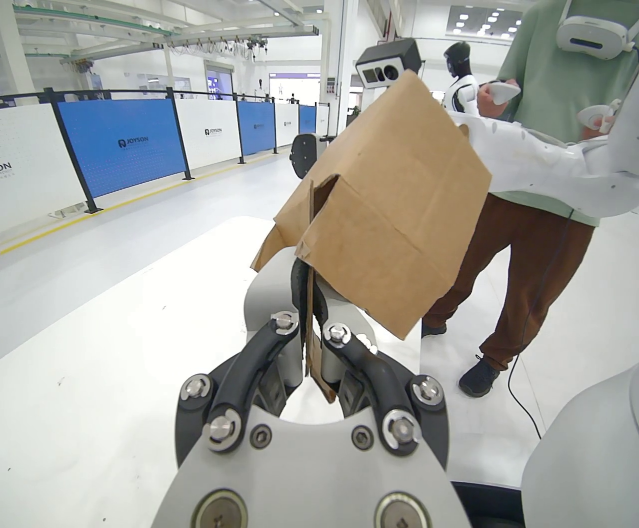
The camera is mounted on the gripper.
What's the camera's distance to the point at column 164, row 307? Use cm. Close to 42.7 cm.
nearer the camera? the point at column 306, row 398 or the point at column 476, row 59 Pretty sure it's the point at column 306, row 398.
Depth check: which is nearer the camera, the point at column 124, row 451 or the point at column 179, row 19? That would be the point at column 124, row 451.
